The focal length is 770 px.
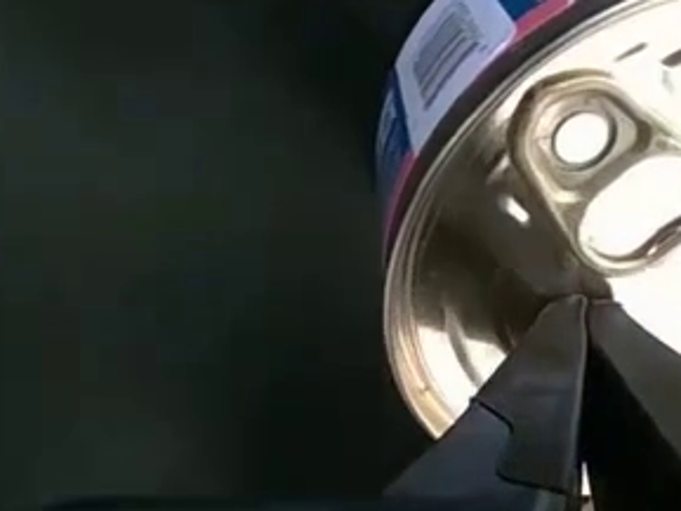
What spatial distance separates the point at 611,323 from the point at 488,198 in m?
0.03

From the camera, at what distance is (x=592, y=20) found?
9.4 cm

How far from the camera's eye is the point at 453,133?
0.10m

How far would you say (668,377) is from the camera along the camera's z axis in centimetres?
7.4

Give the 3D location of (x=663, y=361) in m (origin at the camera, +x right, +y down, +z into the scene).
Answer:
(0.035, 0.012, 0.078)

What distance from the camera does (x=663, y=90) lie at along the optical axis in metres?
0.10

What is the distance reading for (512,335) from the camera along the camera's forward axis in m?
0.12

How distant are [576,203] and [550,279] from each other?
12 millimetres

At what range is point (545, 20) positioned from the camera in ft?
0.33

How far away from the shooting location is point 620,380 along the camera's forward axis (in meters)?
0.08

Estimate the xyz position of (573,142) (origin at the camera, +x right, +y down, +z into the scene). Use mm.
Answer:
(32, -16, 103)

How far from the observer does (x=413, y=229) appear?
10.8 centimetres

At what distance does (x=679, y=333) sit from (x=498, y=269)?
3.4cm

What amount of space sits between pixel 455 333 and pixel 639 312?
2.9cm

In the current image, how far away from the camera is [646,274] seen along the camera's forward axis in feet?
0.37

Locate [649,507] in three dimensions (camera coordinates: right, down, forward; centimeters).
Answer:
(2.8, 2.3, 6.7)
